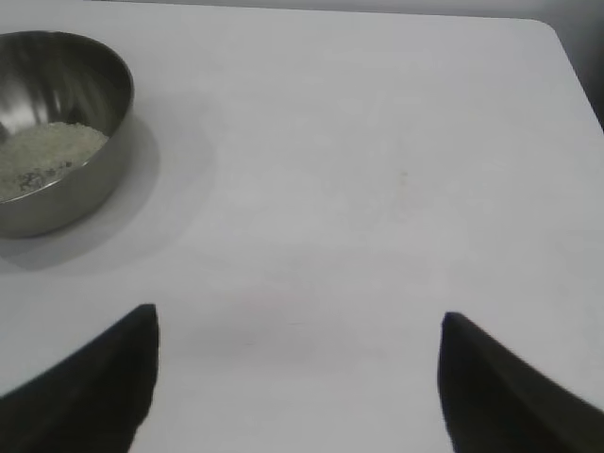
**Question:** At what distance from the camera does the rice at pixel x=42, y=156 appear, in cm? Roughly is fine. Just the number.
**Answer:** 45

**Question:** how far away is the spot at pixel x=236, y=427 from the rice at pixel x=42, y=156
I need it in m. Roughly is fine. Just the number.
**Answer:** 0.31

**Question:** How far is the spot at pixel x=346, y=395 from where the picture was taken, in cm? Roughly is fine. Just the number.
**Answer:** 32

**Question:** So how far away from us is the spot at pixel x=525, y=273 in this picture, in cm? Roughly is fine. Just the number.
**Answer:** 38

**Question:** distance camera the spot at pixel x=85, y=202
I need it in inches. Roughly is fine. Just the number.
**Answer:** 15

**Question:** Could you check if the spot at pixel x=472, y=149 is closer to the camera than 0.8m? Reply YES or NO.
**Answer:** YES.

